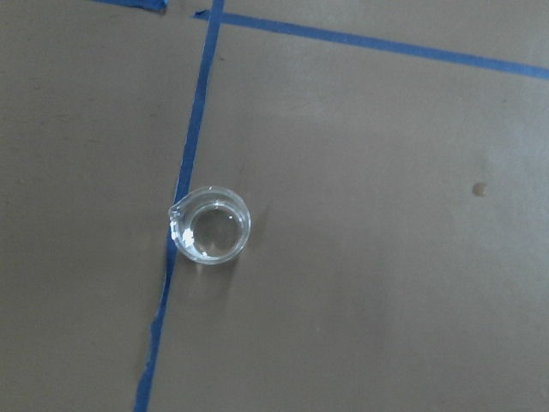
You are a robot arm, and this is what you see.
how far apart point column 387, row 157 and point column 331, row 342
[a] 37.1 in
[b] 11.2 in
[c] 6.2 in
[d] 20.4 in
c
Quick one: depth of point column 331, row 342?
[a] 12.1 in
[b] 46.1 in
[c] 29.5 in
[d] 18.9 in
a
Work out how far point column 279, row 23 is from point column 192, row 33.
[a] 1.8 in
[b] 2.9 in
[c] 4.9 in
b
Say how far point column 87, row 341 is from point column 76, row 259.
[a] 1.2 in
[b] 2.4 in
b
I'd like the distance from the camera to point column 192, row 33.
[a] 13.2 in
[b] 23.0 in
a
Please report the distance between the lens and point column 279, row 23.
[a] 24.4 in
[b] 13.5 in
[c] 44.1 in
b
